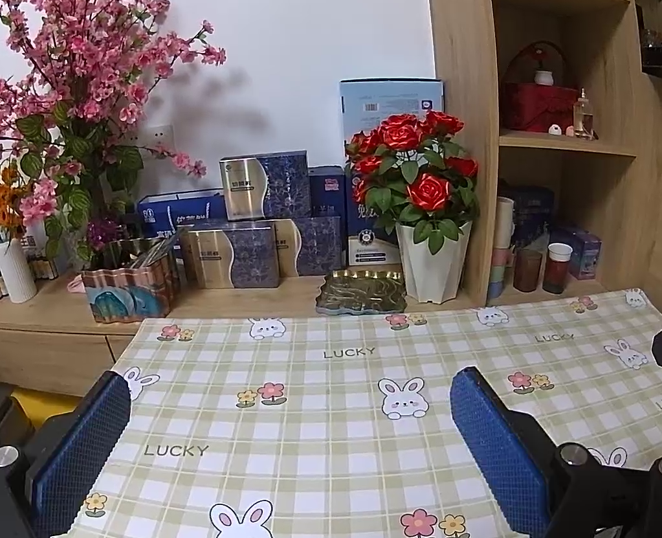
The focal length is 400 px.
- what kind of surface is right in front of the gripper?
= It's a flat surface covered with a green and white checked cloth printed with rabbits and flowers.
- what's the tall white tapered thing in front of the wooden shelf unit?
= It's a white planter holding red artificial-looking roses.
- What's the depth of the spot at [533, 393] in this frame? (Unit: mm) Roughly is fine.
= 569
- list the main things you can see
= tablecloth, artificial flowers, vases, boxes, ornate trays, shelves, cups, gripper jaws
